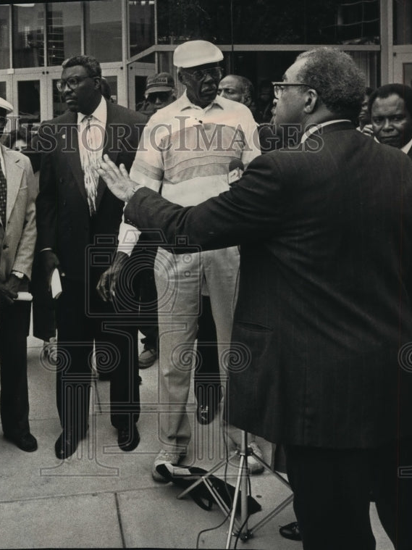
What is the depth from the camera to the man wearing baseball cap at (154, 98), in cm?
380.7
